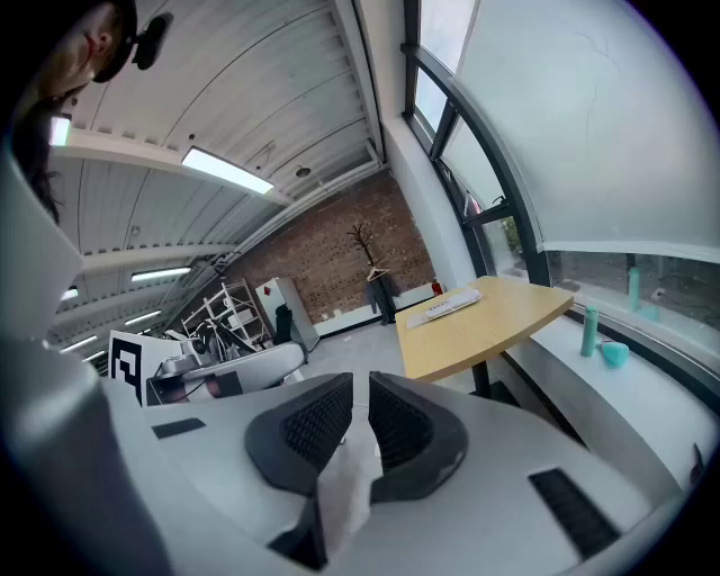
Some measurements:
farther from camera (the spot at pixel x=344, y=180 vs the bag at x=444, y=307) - the spot at pixel x=344, y=180
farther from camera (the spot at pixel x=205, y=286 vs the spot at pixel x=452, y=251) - the spot at pixel x=205, y=286
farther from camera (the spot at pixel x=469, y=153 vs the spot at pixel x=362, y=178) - the spot at pixel x=362, y=178
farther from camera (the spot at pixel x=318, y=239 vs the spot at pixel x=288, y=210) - the spot at pixel x=318, y=239
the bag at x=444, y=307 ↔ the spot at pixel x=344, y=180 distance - 9 feet
